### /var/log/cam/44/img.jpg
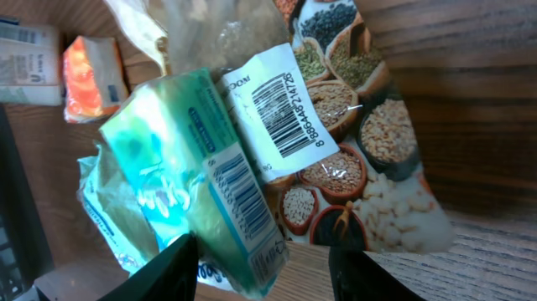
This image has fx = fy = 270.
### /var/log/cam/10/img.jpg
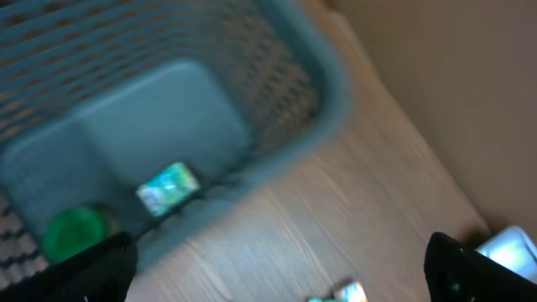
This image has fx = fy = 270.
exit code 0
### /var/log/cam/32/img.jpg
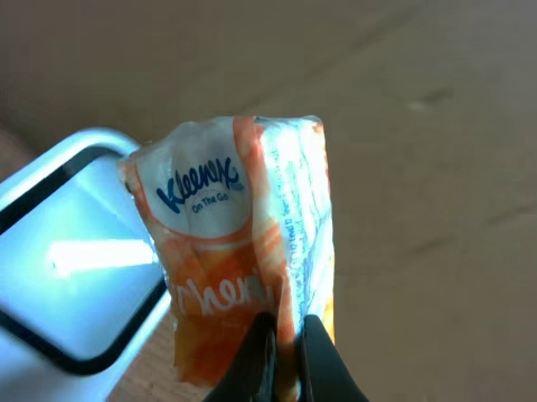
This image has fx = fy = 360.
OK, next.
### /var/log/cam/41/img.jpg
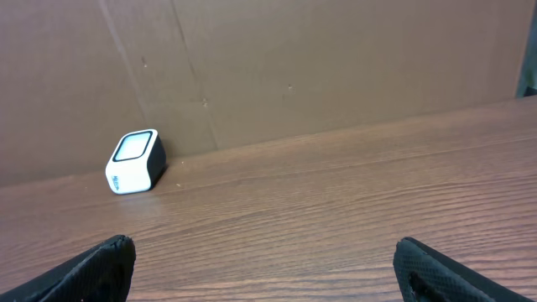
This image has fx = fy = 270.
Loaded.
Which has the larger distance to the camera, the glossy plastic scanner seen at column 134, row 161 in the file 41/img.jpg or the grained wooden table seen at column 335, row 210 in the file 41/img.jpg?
the glossy plastic scanner

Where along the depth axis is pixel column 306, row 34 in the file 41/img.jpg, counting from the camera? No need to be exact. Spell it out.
five hundred thirty-seven millimetres

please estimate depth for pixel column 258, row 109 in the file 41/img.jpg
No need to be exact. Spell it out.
six hundred twelve millimetres

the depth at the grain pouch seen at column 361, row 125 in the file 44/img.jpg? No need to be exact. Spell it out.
seventy-one millimetres

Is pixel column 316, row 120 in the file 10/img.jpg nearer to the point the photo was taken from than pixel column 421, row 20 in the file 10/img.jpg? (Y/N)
Y

